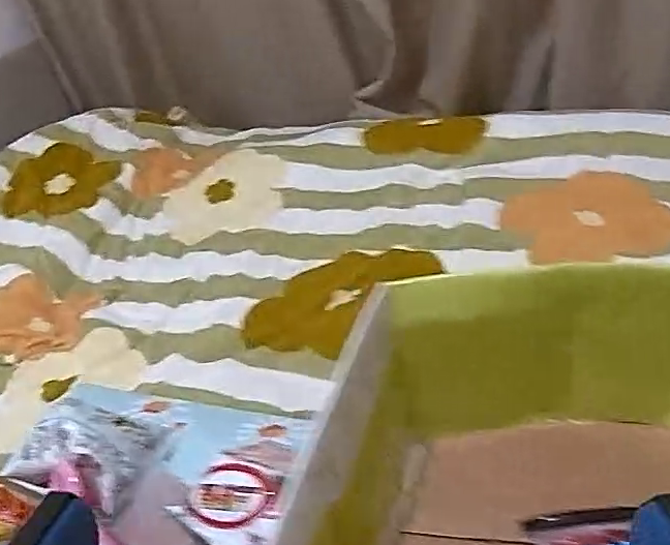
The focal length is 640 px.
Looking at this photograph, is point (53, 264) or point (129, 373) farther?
point (53, 264)

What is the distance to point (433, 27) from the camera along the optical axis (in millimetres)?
1358

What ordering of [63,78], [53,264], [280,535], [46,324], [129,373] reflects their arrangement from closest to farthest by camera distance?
[280,535] → [129,373] → [46,324] → [53,264] → [63,78]

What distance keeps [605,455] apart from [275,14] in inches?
54.96

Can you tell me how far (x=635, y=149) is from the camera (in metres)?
1.06

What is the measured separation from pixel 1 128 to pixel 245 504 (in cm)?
155.3

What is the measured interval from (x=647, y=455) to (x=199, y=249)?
36.65 inches

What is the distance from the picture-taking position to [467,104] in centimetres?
143.4

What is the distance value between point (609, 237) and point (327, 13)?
2.972ft

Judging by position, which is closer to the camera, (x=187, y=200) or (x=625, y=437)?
(x=625, y=437)

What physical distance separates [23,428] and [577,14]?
1295 mm

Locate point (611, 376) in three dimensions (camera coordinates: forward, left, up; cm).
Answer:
(40.8, -19.2, -7.1)

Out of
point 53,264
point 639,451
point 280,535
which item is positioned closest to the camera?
point 280,535

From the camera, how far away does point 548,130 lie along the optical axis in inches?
46.07

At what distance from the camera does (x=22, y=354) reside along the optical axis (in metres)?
0.99

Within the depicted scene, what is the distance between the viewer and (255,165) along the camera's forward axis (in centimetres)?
133.4

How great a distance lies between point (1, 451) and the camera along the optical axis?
2.677ft

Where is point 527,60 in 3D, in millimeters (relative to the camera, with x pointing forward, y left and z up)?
(1370, -441, 497)

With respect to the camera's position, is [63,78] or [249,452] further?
[63,78]

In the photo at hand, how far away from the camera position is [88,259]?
1.25 meters

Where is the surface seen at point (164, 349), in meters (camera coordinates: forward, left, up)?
(0.938, 0.259, -0.114)

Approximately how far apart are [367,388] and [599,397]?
0.566ft

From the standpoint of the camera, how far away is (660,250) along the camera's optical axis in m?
0.84
